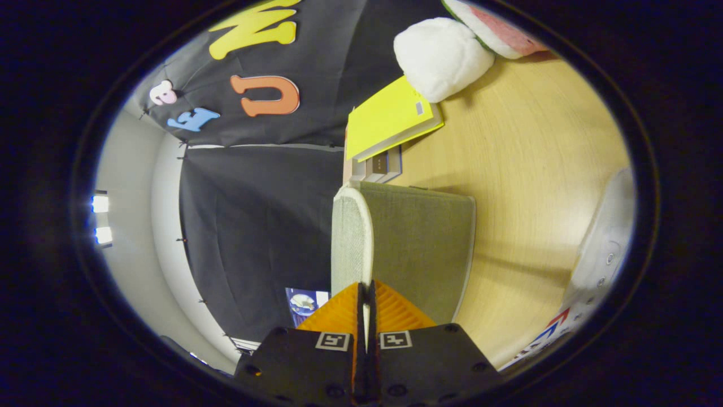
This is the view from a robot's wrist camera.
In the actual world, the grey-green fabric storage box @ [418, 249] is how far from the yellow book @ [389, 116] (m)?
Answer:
about 0.314 metres
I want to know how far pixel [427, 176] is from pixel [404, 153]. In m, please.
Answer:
about 0.127 metres
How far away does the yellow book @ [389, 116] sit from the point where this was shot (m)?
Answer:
about 0.337 metres
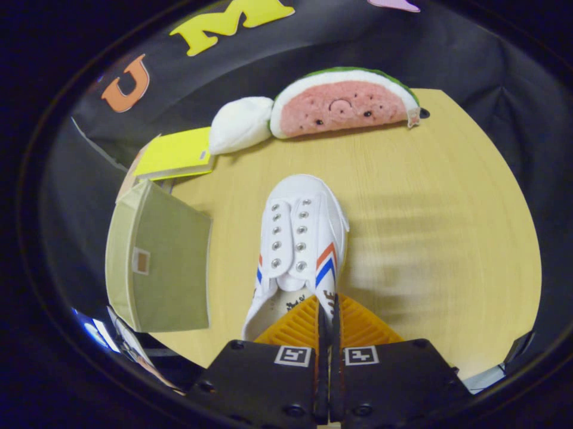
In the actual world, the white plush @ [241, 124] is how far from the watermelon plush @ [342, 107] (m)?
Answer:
about 0.209 metres
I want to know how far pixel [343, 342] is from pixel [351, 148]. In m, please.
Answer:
about 0.348 metres
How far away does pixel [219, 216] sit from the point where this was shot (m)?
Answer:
about 0.387 metres
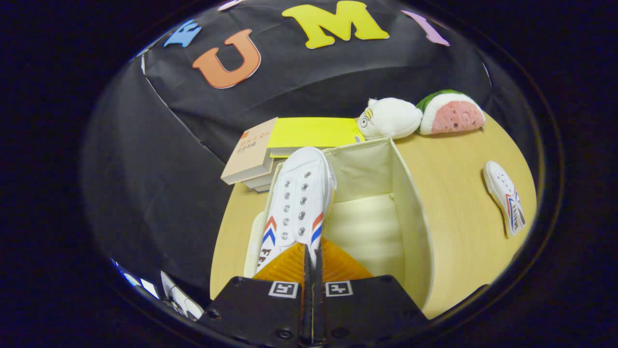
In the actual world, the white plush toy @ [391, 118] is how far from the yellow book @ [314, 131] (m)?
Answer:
about 0.218 metres
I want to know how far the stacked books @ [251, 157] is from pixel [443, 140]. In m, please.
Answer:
about 0.573 metres
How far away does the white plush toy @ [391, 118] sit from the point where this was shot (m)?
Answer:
about 0.343 metres
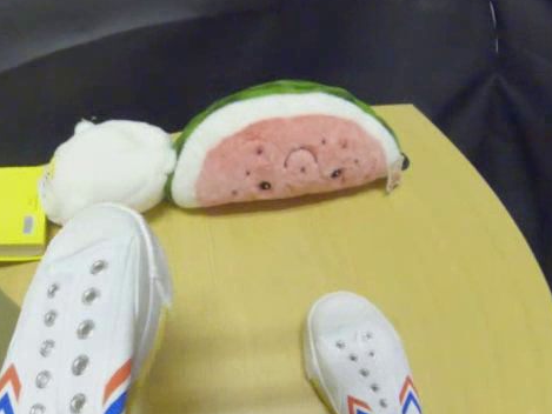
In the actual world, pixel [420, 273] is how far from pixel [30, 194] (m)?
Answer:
about 0.535 metres
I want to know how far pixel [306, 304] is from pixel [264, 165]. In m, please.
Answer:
about 0.179 metres
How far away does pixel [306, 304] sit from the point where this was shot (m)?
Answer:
about 0.393 metres
